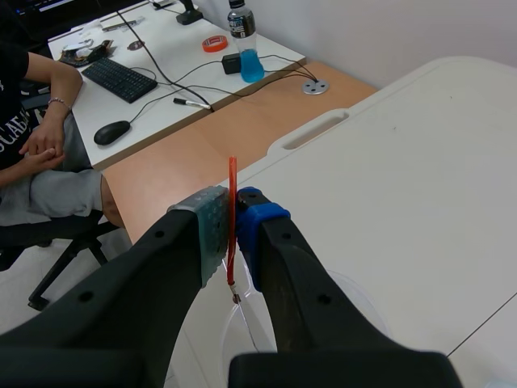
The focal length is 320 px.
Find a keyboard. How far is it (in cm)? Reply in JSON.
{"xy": [122, 78], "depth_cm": 106.5}
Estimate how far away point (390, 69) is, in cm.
75.1
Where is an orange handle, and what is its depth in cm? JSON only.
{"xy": [232, 212], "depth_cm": 12.6}
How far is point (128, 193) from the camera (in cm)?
73.3
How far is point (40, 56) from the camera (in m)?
1.08
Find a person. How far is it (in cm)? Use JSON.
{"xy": [40, 154], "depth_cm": 93.8}
